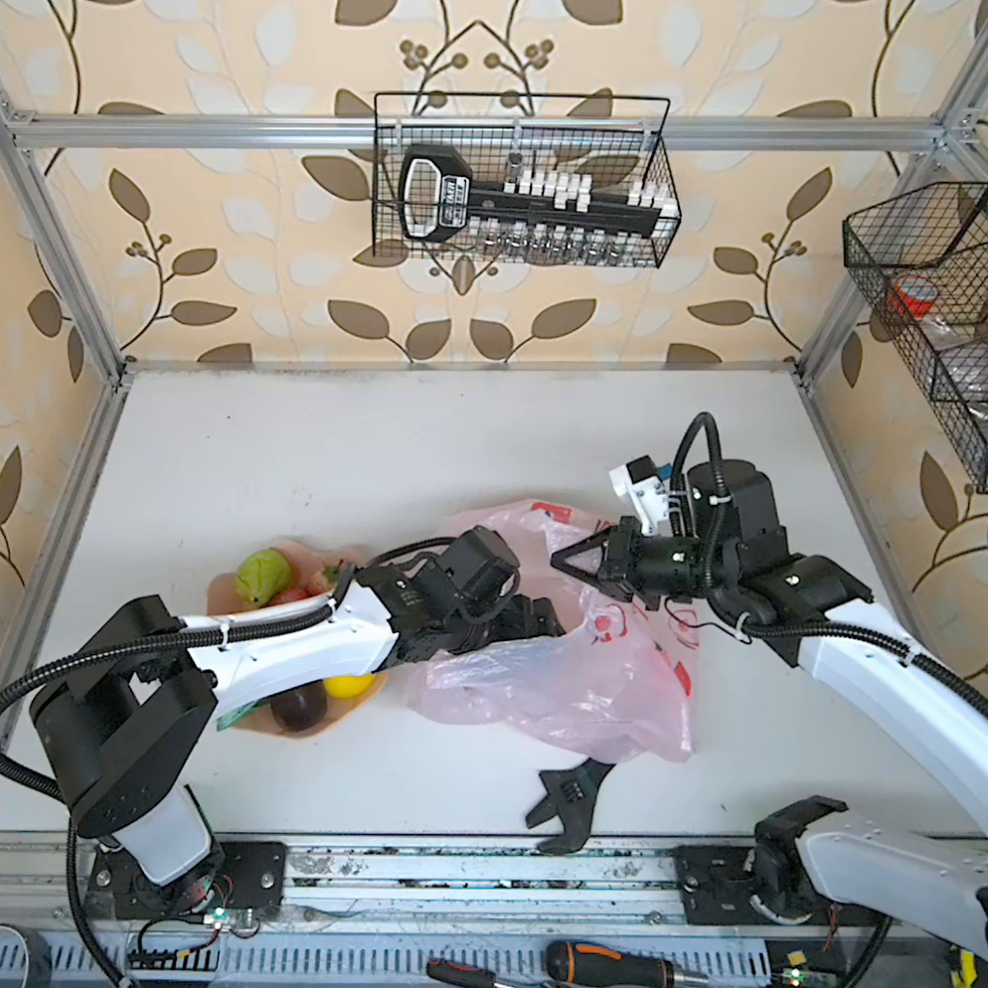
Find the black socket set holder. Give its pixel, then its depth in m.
(440, 199), 0.856 m
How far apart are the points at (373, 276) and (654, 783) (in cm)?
77.7
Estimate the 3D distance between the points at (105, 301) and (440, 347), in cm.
54.6
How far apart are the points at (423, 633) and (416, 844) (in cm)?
31.6
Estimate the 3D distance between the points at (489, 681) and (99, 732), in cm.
35.8
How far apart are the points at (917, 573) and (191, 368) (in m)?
1.139
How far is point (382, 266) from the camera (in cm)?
110.4
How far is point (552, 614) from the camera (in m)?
0.761
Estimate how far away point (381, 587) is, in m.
0.626
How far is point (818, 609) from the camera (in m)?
0.555
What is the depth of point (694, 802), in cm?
80.6
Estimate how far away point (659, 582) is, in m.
0.683
